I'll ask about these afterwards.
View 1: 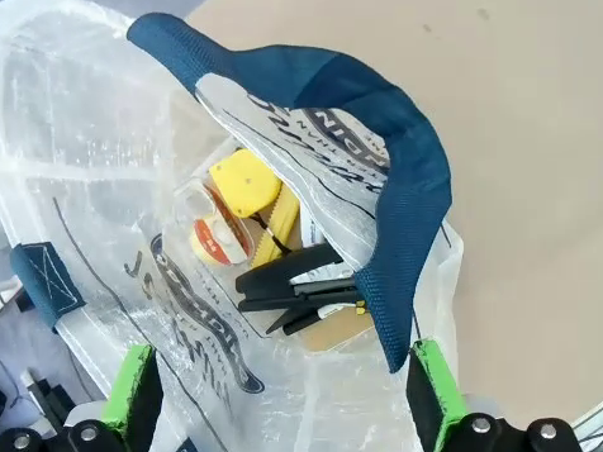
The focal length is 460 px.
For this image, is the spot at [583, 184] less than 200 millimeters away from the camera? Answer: No.
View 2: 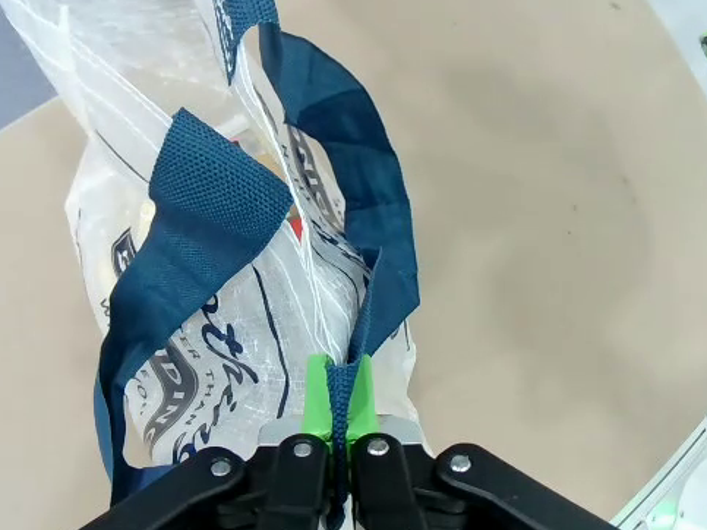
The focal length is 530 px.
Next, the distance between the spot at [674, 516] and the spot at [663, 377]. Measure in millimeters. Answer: ~400 millimeters.
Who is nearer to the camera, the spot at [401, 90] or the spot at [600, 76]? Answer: The spot at [401, 90].
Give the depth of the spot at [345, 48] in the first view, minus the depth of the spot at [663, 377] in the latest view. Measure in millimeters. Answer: -85 millimeters.
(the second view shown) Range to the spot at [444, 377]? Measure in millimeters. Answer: ~437 millimeters.
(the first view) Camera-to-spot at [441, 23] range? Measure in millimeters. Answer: ~408 millimeters.
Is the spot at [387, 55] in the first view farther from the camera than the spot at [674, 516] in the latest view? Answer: No.
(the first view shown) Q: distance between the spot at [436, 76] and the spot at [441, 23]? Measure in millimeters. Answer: ~56 millimeters.
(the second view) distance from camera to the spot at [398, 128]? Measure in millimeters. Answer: ~458 millimeters.
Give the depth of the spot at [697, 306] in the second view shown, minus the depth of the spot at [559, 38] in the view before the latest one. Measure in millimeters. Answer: 151 millimeters.
